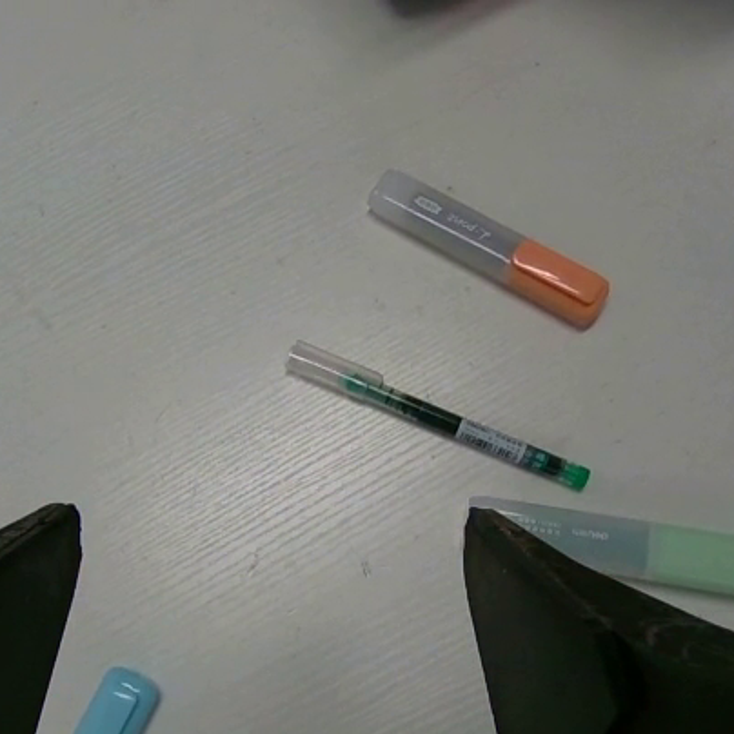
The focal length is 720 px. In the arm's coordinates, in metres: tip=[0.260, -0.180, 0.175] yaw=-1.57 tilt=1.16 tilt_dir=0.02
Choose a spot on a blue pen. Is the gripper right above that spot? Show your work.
Blue pen: pixel (122, 704)
Where the gripper would land: (301, 586)
Error right in the image ≈ -0.073 m
Error up in the image ≈ -0.048 m
Image right, in the arm's axes = (cos(yaw), sin(yaw)) = (cos(-1.57), sin(-1.57)) = (0.001, -1.000)
Image up, in the arm's axes = (-sin(yaw), cos(yaw)) = (1.000, 0.001)
Move = error right × image right + error up × image up = -0.073 × (0.001, -1.000) + (-0.048) × (1.000, 0.001) = (-0.048, 0.073) m
Target = tip + move = (0.260, -0.180) + (-0.048, 0.073) = (0.212, -0.107) m
Length of the move = √((-0.048)² + 0.073²) = 0.087 m
Lined up (within 0.02 m)? 0.087 ≥ 0.02, so no
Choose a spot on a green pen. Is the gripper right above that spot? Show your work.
Green pen: pixel (309, 362)
Where the gripper would land: (301, 586)
Error right in the image ≈ 0.004 m
Error up in the image ≈ 0.101 m
Image right, in the arm's axes = (cos(yaw), sin(yaw)) = (cos(-1.57), sin(-1.57)) = (0.001, -1.000)
Image up, in the arm's axes = (-sin(yaw), cos(yaw)) = (1.000, 0.001)
Move = error right × image right + error up × image up = 0.004 × (0.001, -1.000) + 0.101 × (1.000, 0.001) = (0.101, -0.004) m
Target = tip + move = (0.260, -0.180) + (0.101, -0.004) = (0.361, -0.184) m
Length of the move = √(0.101² + (-0.004)²) = 0.101 m
Lined up (within 0.02 m)? 0.101 ≥ 0.02, so no
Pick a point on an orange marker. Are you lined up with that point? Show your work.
Orange marker: pixel (551, 280)
Where the gripper would land: (301, 586)
Error right in the image ≈ 0.112 m
Error up in the image ≈ 0.131 m
Image right, in the arm's axes = (cos(yaw), sin(yaw)) = (cos(-1.57), sin(-1.57)) = (0.001, -1.000)
Image up, in the arm's axes = (-sin(yaw), cos(yaw)) = (1.000, 0.001)
Move = error right × image right + error up × image up = 0.112 × (0.001, -1.000) + 0.131 × (1.000, 0.001) = (0.131, -0.112) m
Target = tip + move = (0.260, -0.180) + (0.131, -0.112) = (0.391, -0.292) m
Length of the move = √(0.131² + (-0.112)²) = 0.172 m
Lined up (within 0.02 m)? 0.172 ≥ 0.02, so no
